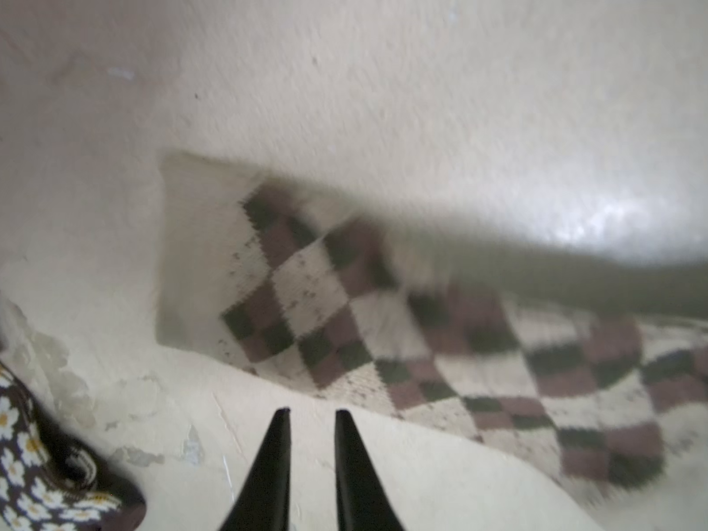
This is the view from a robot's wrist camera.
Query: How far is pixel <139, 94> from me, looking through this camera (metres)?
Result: 0.082 m
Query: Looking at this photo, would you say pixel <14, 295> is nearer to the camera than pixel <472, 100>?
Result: no
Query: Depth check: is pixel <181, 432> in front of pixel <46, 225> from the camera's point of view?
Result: no
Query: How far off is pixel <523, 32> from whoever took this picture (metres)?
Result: 0.072 m
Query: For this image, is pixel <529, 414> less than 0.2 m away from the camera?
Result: yes
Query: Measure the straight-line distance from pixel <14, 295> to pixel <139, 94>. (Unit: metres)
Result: 0.110 m
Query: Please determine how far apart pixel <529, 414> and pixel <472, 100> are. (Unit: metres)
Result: 0.096 m
